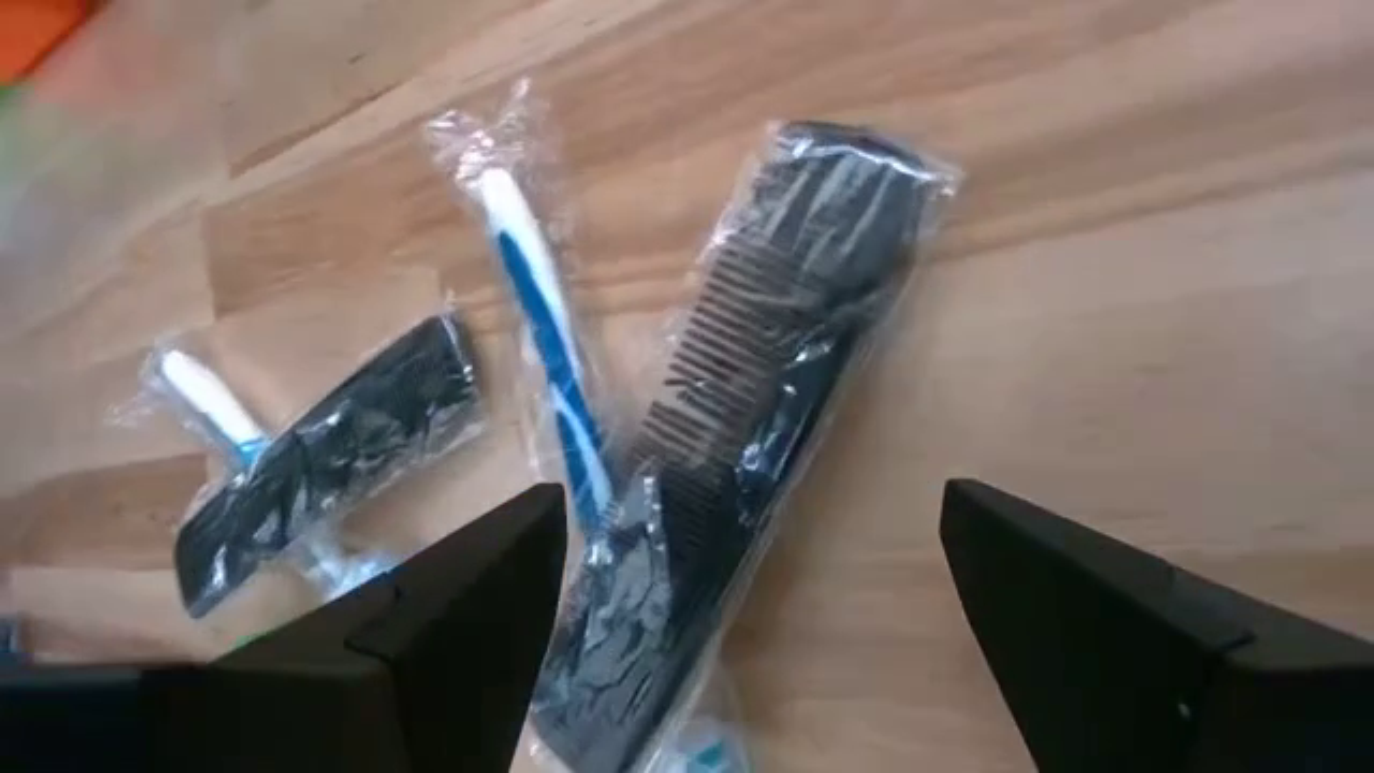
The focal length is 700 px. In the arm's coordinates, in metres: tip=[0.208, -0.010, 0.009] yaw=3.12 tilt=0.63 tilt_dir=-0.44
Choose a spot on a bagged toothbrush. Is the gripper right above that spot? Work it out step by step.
Bagged toothbrush: at (542, 323)
Where the gripper would land: (833, 471)
Gap right in the image ≈ -0.067 m
Gap up in the image ≈ 0.028 m
Image right, in the arm's axes = (cos(yaw), sin(yaw)) = (cos(3.12), sin(3.12)) = (-1.000, 0.022)
Image up, in the arm's axes = (-sin(yaw), cos(yaw)) = (-0.022, -1.000)
Move = gap right × image right + gap up × image up = -0.067 × (-1.000, 0.022) + 0.028 × (-0.022, -1.000) = (0.066, -0.029) m
New position = tip + move = (0.208, -0.010) + (0.066, -0.029) = (0.274, -0.039) m
Distance to move = √(0.066² + (-0.029)²) = 0.072 m
Lined up (within 0.02 m)? 0.072 ≥ 0.02, so no
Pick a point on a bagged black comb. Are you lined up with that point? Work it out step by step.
Bagged black comb: at (741, 484)
Where the gripper would land: (833, 471)
Gap right in the image ≈ -0.013 m
Gap up in the image ≈ -0.001 m
Image right, in the arm's axes = (cos(yaw), sin(yaw)) = (cos(3.12), sin(3.12)) = (-1.000, 0.022)
Image up, in the arm's axes = (-sin(yaw), cos(yaw)) = (-0.022, -1.000)
Move = gap right × image right + gap up × image up = -0.013 × (-1.000, 0.022) + (-0.001) × (-0.022, -1.000) = (0.013, 0.001) m
New position = tip + move = (0.208, -0.010) + (0.013, 0.001) = (0.221, -0.009) m
Distance to move = √(0.013² + 0.001²) = 0.013 m
Lined up (within 0.02 m)? 0.013 < 0.02, so yes
